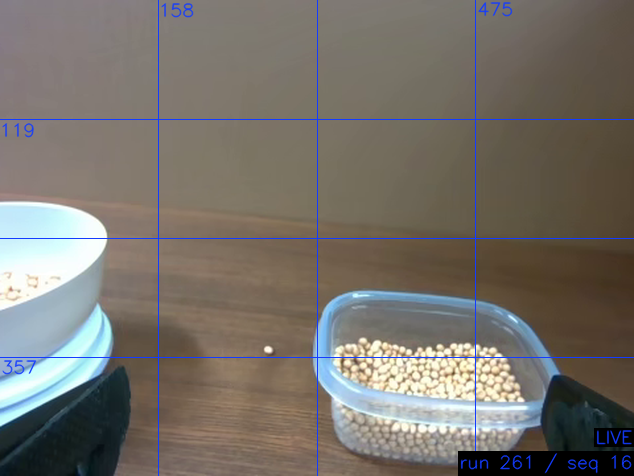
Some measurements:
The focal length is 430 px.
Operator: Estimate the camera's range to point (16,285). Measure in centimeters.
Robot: 33.8 cm.
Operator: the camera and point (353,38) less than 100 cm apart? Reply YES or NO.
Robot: YES.
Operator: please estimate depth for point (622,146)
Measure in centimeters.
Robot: 56.4 cm.
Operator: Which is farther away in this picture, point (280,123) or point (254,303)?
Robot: Point (280,123).
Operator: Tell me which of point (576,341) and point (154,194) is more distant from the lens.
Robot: Point (154,194).
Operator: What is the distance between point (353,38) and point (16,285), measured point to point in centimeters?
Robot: 43.8 cm.
